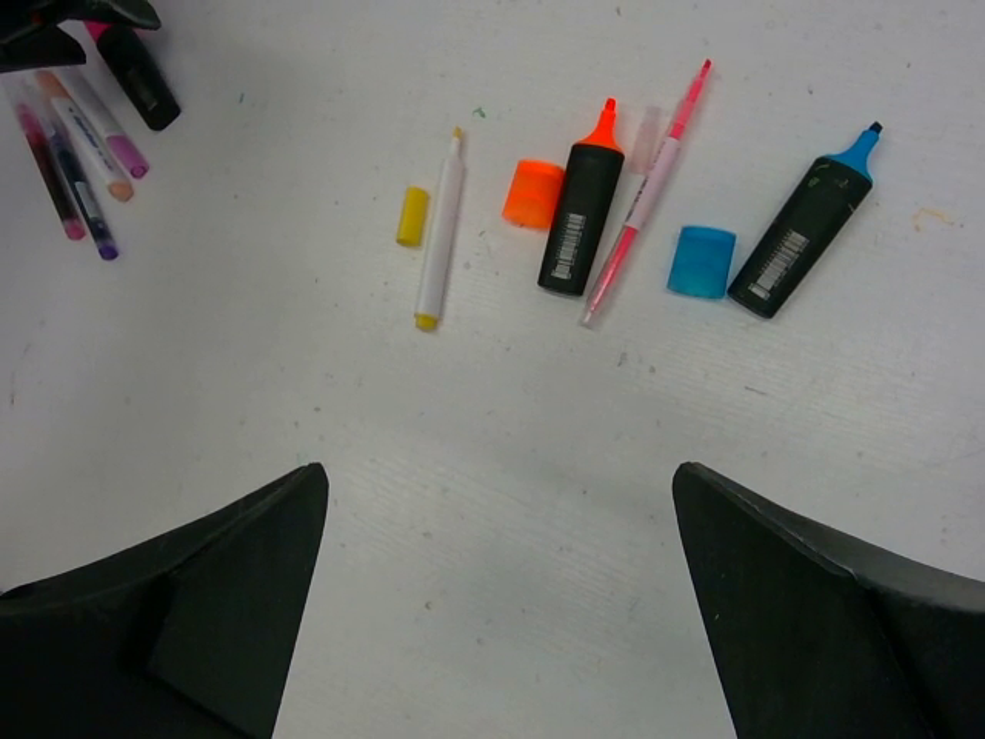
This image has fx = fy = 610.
If the camera rolled a full turn around its lens axis, which side of the image would the blue cap at (702, 260) be on, right or left? Format: JSON

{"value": "right"}

Starting at the blue cap at (702, 260) in the picture, which direction, left or right, leads horizontally to the orange cap at (534, 191)? Format: JSON

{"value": "left"}

